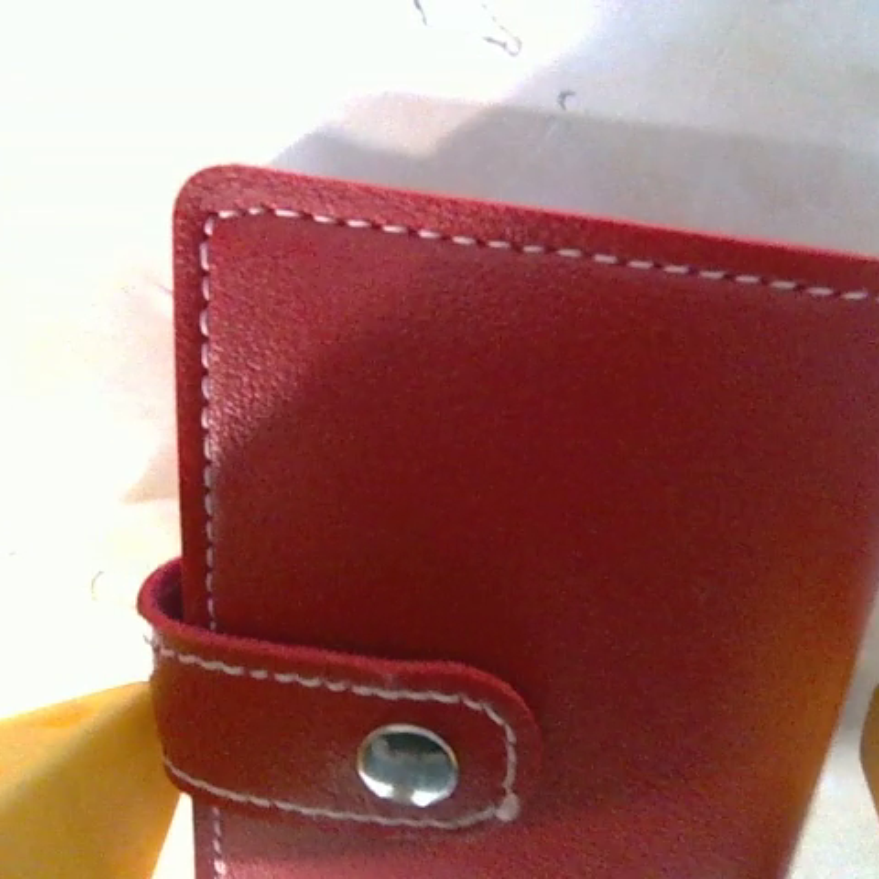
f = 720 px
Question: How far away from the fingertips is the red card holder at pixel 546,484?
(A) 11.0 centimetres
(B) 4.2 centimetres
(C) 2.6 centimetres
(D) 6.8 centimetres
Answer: (B)

